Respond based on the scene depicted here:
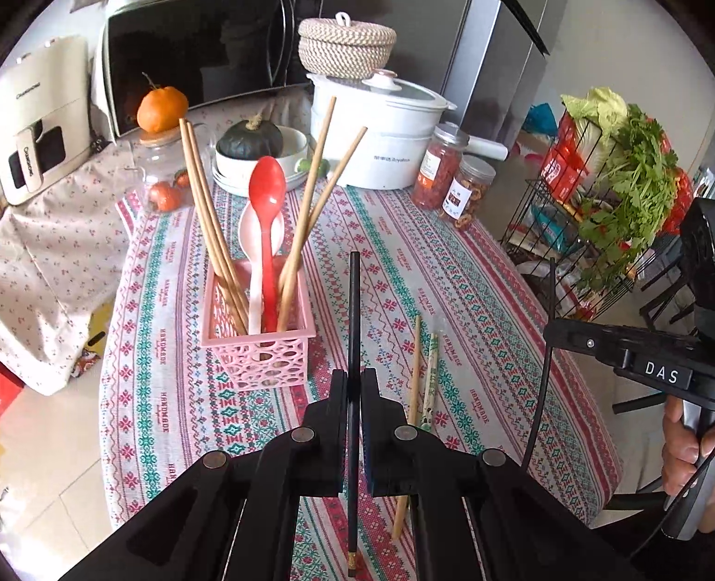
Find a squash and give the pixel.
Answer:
(252,140)

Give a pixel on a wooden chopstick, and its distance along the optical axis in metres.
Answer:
(414,363), 0.290 metres

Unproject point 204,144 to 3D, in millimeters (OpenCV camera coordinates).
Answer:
(-260, -256, 393)

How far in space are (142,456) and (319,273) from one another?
290mm

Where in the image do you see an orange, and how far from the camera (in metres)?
[161, 107], 0.269 metres

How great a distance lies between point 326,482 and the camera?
0.063 metres

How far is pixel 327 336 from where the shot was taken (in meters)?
0.298

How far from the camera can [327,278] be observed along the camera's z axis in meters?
0.348

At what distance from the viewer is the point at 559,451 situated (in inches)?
9.15

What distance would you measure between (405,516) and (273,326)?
0.676 ft

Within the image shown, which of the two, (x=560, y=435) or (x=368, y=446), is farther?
(x=560, y=435)

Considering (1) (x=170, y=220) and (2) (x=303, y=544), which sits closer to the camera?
(2) (x=303, y=544)

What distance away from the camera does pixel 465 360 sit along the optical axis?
305mm

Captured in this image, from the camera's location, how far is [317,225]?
40.6 centimetres

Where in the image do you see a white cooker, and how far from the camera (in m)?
(386, 140), 0.394 m

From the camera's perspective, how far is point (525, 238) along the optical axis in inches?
22.06

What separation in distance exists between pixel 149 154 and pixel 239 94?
264 millimetres

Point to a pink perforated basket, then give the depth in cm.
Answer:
(266, 358), 20.7 cm

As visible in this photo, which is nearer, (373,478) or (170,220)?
(373,478)

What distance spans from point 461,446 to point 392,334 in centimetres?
14.4

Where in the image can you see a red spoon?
[267, 196]

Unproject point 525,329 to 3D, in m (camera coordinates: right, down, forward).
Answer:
(0.234, 0.052, 0.344)

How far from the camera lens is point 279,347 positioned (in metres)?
0.193
